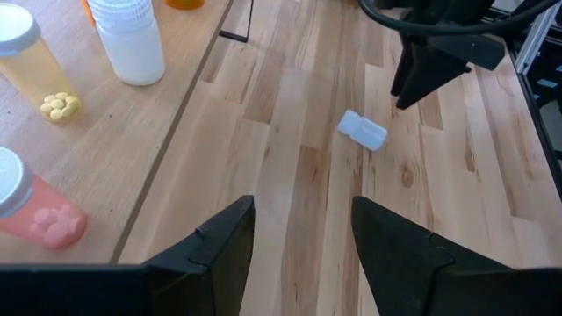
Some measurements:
Gripper direction (vertical, image) to get closer to the white ribbed cap located at [20, 30]: up.
In image terms, the vertical direction the white ribbed cap located at [20, 30] must move to reach the small orange vial located at [41, 218] is down.
For the small orange vial located at [41, 218] to line up with the gripper, a person would need to move it in this view to the right.
Keeping the gripper fixed, to line up with it the white ribbed cap located at [20, 30] would have to be pushed in this view to the right.
